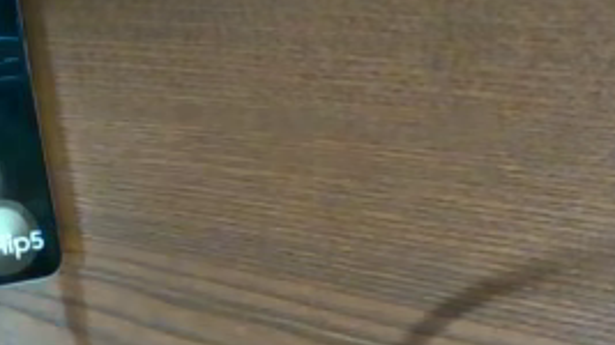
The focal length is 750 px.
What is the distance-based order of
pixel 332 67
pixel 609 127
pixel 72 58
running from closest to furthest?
pixel 609 127 → pixel 332 67 → pixel 72 58

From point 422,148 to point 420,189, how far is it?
1.3 centimetres

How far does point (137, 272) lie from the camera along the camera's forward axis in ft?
0.868

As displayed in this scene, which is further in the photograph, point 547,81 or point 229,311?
point 229,311

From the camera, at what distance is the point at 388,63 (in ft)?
0.793

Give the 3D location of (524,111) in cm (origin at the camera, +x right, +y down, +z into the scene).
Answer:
(6.2, -1.7, 23.1)

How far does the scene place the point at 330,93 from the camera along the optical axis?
24.6cm

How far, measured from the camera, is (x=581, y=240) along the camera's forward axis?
0.744ft

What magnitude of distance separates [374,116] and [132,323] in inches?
4.45

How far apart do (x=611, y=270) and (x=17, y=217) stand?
19.8 centimetres

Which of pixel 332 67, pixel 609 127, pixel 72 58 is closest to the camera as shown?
pixel 609 127

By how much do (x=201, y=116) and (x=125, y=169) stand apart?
0.115ft

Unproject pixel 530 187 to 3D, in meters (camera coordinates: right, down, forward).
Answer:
(0.064, 0.005, 0.231)

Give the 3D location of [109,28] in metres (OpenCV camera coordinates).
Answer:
(-0.072, -0.052, 0.268)

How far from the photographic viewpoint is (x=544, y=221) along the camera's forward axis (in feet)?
0.753

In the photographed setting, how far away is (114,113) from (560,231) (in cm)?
15.3

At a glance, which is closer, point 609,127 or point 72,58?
point 609,127

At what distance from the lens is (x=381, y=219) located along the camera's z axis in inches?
9.51

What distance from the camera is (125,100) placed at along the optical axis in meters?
0.266

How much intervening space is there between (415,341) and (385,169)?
5.5 cm

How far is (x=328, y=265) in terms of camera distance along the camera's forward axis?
0.807 ft

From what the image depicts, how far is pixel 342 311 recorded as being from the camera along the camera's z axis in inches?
9.63

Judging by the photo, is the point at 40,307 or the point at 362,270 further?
the point at 40,307
